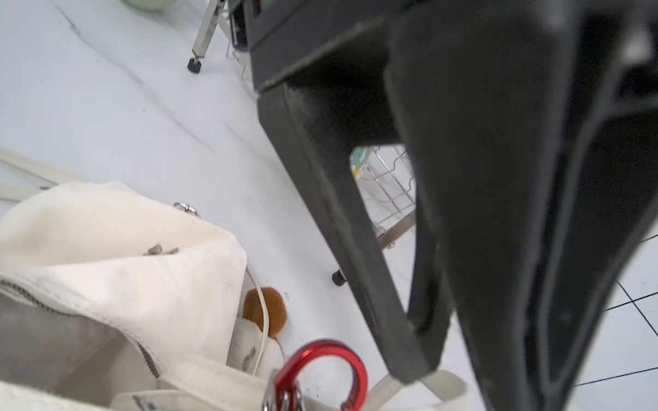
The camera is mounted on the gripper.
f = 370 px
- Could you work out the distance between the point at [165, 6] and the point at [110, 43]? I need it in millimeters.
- 99 mm
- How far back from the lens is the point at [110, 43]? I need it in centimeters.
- 41.2 cm
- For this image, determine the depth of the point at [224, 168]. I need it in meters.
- 0.408 m
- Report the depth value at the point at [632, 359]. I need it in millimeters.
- 501 mm
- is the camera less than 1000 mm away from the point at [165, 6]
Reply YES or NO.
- YES
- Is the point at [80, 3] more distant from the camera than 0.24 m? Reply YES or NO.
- YES
